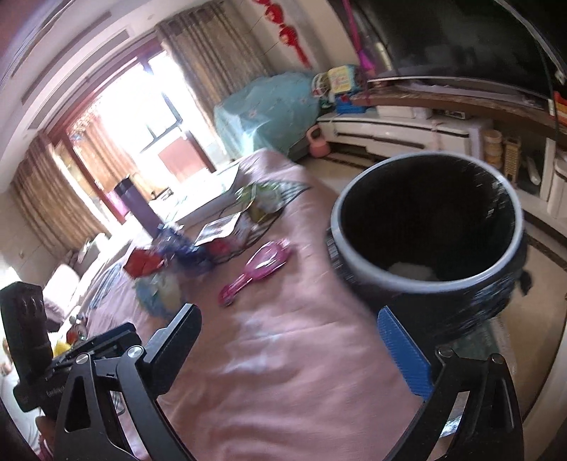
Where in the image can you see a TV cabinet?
(425, 131)

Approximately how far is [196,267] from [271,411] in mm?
210

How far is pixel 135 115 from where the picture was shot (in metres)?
2.46

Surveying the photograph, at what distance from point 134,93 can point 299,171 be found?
3719 mm

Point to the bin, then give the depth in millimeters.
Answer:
(425, 227), 261 millimeters

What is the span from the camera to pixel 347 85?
1090 mm

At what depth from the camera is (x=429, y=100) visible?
0.63 m

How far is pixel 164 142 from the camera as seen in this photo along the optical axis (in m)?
2.98

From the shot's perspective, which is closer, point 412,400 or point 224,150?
point 412,400

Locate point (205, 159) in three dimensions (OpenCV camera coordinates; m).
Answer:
(-0.993, -1.015, 2.368)

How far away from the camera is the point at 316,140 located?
158.1cm

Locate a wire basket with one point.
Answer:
(255,213)

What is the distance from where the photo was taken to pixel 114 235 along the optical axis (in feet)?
5.96

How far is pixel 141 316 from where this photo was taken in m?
0.30

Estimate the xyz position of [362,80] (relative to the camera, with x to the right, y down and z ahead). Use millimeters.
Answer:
(479, -1046, 1051)

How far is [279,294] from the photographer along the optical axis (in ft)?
0.69

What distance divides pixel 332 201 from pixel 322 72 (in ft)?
5.54

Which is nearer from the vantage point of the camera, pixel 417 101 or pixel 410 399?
pixel 410 399

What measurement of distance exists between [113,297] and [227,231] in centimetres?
41.5

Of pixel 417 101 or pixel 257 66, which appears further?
pixel 257 66
